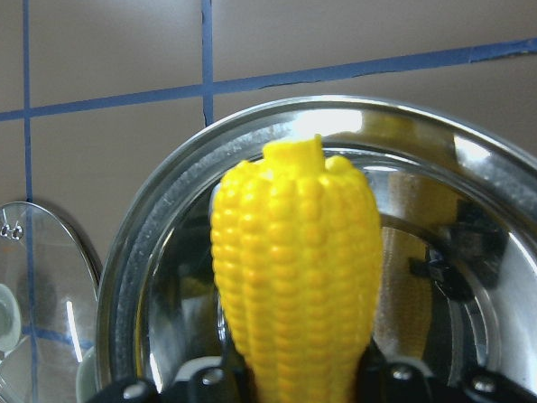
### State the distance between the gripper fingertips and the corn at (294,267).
Around 5.4 cm.

